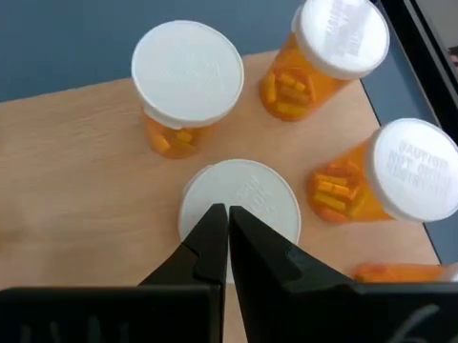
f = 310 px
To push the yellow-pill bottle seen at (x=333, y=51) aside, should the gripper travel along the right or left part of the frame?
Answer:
right
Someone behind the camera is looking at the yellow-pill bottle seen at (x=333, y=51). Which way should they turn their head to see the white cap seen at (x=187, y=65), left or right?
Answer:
left
